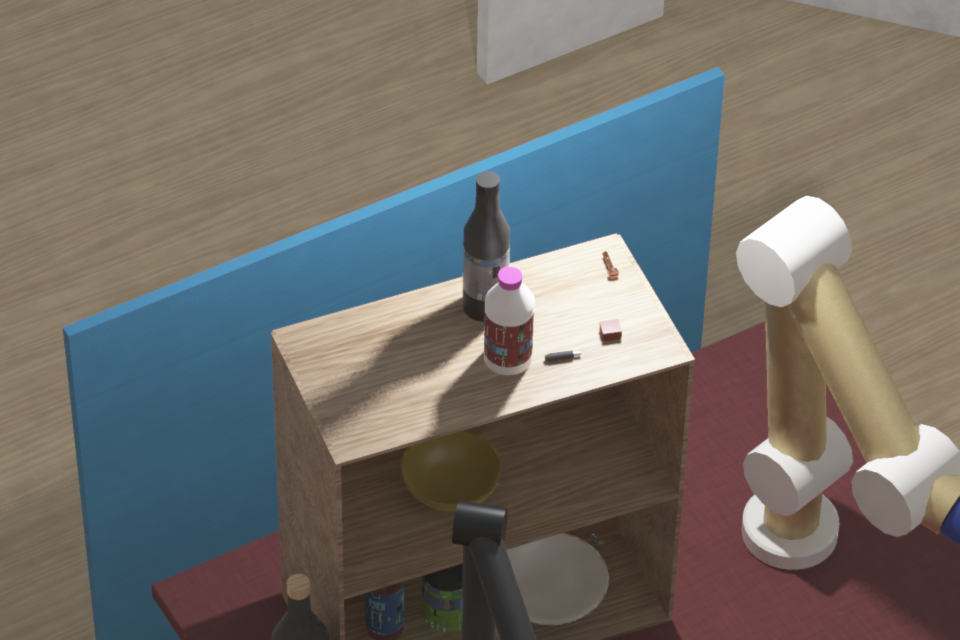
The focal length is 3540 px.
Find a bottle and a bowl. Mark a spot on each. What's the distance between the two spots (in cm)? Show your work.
Bottle: at (509, 324), depth ~ 447.8 cm
Bowl: at (559, 578), depth ~ 499.9 cm
Gap across the image ~ 36.7 cm
Depth gap = 499.9 - 447.8 = 52.1 cm
Straight-line distance = sqrt(gap across the image**2 + depth gap**2) = sqrt(36.7**2 + 52.1**2) = 63.7 cm
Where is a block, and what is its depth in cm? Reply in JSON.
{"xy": [610, 330], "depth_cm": 458.3}
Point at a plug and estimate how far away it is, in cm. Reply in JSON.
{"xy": [561, 355], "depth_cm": 455.9}
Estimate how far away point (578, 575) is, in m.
4.999
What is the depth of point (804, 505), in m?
4.935
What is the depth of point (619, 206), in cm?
531.0
